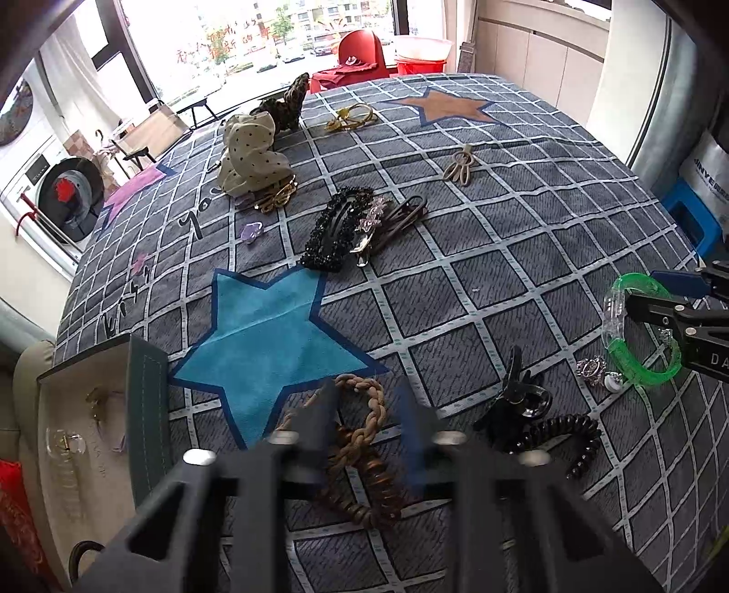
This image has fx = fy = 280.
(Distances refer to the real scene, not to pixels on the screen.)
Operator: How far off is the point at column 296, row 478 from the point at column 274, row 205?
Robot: 199 millimetres
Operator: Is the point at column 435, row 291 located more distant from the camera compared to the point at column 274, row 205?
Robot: no
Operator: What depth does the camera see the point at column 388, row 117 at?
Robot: 261 millimetres
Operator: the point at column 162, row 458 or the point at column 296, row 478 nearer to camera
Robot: the point at column 296, row 478
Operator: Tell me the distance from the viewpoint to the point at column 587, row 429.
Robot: 100 millimetres
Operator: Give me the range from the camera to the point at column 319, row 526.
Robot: 103 millimetres
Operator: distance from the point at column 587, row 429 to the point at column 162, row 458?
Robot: 230 millimetres
